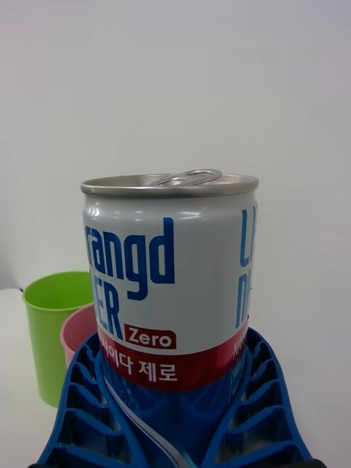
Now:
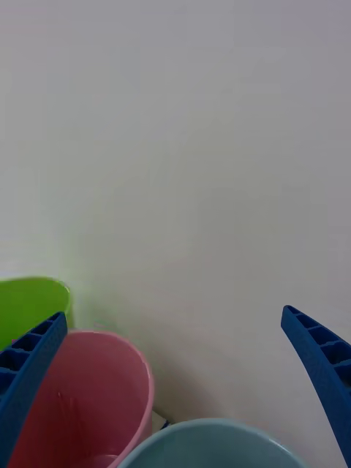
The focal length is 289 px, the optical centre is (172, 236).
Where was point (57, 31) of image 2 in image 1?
[114, 113]
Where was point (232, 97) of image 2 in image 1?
[219, 165]
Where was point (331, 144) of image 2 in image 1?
[269, 194]
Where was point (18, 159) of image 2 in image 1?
[70, 187]
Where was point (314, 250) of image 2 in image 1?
[261, 251]
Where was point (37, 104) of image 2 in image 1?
[92, 153]
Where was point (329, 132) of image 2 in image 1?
[268, 188]
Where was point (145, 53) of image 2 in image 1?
[170, 134]
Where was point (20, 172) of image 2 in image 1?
[69, 197]
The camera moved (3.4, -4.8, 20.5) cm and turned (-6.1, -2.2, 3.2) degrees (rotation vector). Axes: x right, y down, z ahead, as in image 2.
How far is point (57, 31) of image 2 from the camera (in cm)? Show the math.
Same point in image 1: (114, 113)
Lens distortion: too large to triangulate
Depth by eye ≈ 36.4 cm
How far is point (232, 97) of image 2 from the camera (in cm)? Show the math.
Same point in image 1: (219, 165)
Lens distortion: small
Corrected for the turn = (219, 165) rotated by (6.1, 2.2, -3.2) degrees = (227, 128)
Shift in y = 128 − 97 = 31 px
Pixels from centre = 128 − 236 = -108 px
Depth = (focal length × move down − pixels from centre × move ahead) ÷ shift = (289 × (-4.8) − (-108) × 20.5) ÷ 31 = (-1387.2 − (-2214)) ÷ 31 = 826.8 ÷ 31 = 26.7 cm
